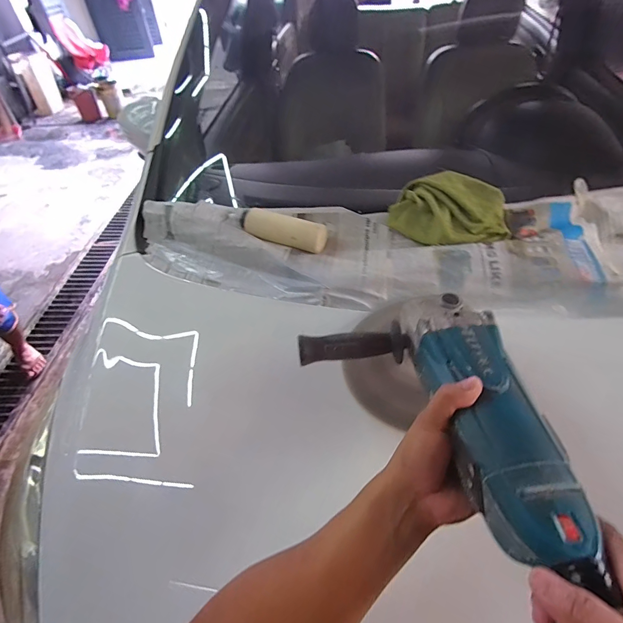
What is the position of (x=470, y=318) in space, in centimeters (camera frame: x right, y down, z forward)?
(16.8, 0.7, 38.0)

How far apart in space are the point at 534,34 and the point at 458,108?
54.2 centimetres

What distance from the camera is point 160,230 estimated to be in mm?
774

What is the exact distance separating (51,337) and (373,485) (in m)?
2.67

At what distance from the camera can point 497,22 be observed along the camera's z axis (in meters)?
1.62

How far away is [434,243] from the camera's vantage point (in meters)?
0.63

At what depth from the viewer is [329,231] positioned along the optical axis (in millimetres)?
680

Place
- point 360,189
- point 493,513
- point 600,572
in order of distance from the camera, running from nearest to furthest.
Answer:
1. point 600,572
2. point 493,513
3. point 360,189

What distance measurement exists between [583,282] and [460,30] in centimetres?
162.9

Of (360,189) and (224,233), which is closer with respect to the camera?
(224,233)

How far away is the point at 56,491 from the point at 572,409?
77.3cm

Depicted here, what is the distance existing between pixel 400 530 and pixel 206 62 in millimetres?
1447

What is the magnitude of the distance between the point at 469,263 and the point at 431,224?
0.10 metres

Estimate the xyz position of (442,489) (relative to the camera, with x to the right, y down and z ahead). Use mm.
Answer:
(117, 158, 319)

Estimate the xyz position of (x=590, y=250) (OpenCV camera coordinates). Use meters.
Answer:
(0.455, -0.100, 0.585)

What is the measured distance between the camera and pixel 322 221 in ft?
2.27

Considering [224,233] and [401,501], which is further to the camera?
[224,233]

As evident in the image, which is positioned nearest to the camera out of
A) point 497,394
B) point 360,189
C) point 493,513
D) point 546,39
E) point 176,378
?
point 493,513

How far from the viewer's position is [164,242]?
776 millimetres

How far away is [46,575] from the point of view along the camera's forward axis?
53.0 cm

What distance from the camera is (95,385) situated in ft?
2.01

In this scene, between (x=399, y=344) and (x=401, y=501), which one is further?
(x=399, y=344)

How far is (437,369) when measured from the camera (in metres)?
0.36
